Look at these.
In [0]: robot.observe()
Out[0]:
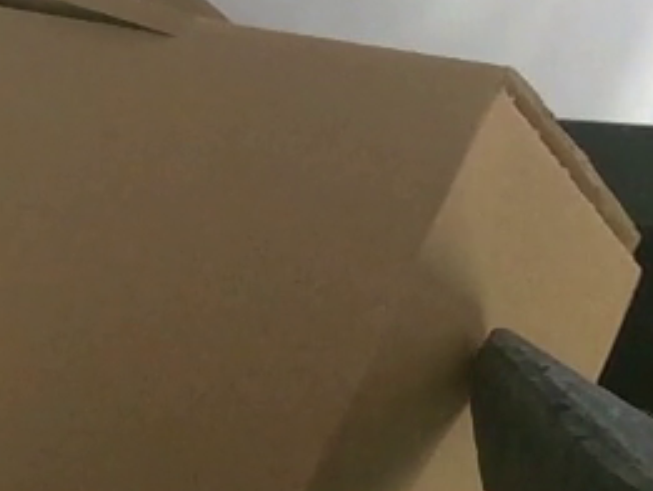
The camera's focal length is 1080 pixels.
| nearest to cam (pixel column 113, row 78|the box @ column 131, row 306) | the box @ column 131, row 306 |
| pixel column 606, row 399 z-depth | 0.115 m |
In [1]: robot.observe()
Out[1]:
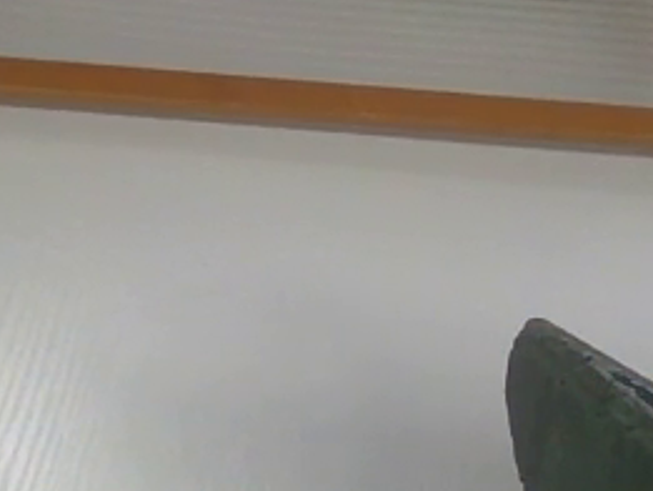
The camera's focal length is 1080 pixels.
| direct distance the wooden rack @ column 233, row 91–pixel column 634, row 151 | 0.211 m |
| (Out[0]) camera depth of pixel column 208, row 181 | 0.142 m |
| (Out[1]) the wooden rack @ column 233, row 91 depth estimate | 0.528 m |
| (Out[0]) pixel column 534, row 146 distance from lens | 0.139 m |
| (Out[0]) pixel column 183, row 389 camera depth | 0.130 m |
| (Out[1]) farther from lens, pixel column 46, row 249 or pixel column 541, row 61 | pixel column 541, row 61 |
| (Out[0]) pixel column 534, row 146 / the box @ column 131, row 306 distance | 0.055 m |
